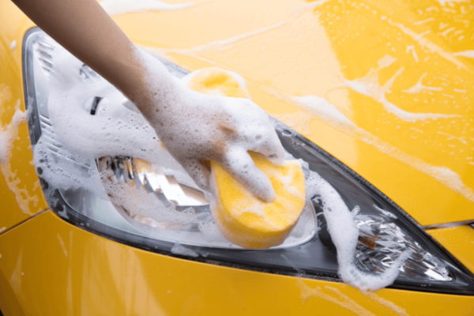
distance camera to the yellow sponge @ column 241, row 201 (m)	0.412
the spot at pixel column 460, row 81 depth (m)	0.479
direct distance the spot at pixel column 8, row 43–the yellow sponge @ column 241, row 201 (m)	0.362
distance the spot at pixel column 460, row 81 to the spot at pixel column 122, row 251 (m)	0.430
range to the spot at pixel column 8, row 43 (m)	0.522
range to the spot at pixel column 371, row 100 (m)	0.483
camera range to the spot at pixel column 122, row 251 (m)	0.466
